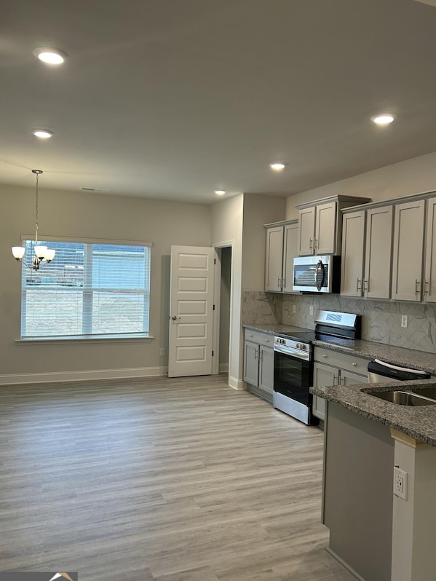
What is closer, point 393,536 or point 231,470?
point 393,536

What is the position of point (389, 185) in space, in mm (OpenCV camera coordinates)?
(1745, -1073, 4549)

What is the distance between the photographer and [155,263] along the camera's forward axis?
277 inches

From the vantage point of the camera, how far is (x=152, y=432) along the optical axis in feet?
14.3

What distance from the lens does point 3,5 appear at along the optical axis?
2.00 metres

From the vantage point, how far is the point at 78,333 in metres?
6.62

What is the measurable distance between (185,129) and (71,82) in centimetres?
106

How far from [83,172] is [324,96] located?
3287 millimetres

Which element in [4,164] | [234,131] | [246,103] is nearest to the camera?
[246,103]

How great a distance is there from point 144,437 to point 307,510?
1.80 m

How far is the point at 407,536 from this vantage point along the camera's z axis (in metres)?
1.88

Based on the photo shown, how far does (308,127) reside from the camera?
3.52 m

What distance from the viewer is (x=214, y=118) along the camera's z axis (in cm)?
340

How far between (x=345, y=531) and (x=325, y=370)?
2.21m

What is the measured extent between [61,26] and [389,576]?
9.96 ft

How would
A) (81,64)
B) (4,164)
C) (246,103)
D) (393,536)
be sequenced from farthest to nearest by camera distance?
(4,164)
(246,103)
(81,64)
(393,536)

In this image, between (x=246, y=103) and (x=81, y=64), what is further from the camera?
(x=246, y=103)

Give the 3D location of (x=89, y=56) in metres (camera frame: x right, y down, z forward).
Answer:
(-0.71, -1.30, 2.47)

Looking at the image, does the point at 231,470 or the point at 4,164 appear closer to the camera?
the point at 231,470

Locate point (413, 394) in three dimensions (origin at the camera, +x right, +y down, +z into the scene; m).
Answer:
(1.08, 0.57, 2.46)

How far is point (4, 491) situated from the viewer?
10.2 feet

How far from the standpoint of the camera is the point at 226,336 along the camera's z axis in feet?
25.0

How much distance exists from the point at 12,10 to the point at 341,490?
2.87 metres
